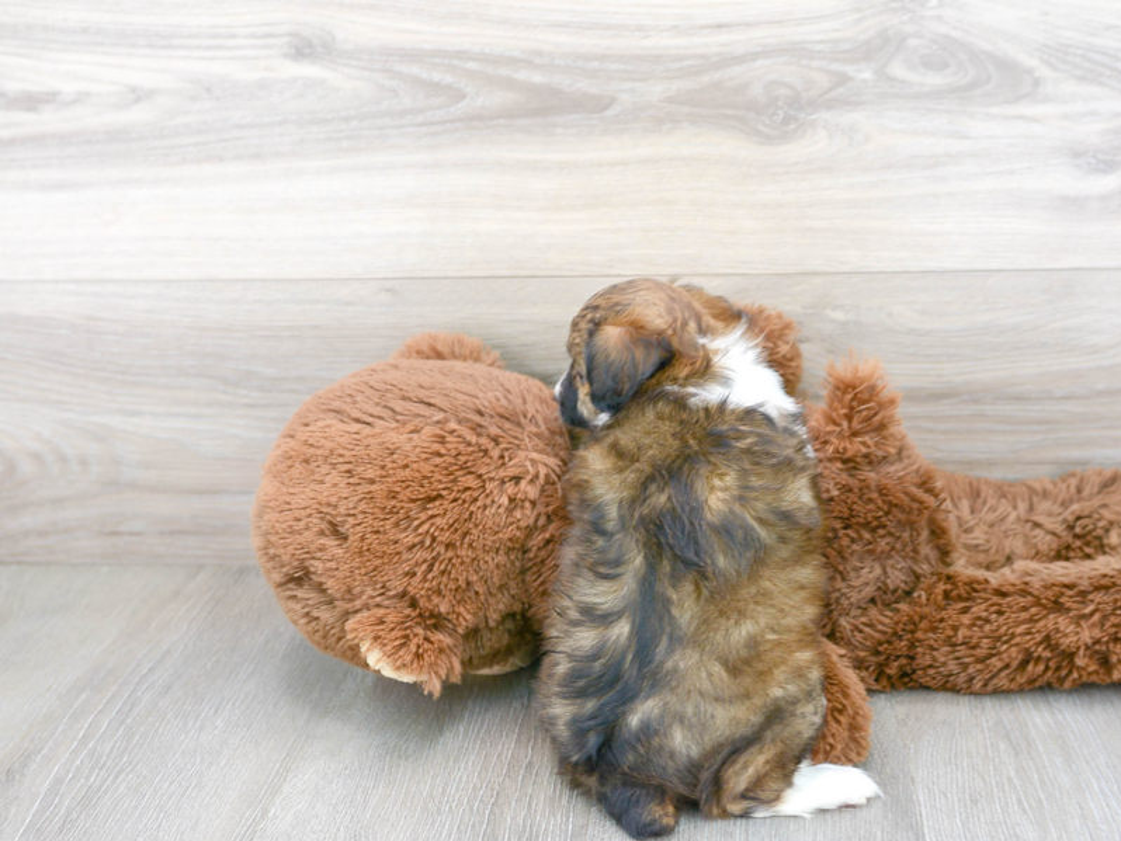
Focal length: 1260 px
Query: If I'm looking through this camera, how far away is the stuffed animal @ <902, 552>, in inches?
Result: It's 24.5 inches away.
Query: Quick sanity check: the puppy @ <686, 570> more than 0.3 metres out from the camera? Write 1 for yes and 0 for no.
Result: 1
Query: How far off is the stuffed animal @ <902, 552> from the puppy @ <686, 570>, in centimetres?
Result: They're about 13.1 centimetres apart.
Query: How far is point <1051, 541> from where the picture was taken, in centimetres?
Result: About 67.5 centimetres.
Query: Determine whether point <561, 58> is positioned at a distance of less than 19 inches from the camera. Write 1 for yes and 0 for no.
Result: 0
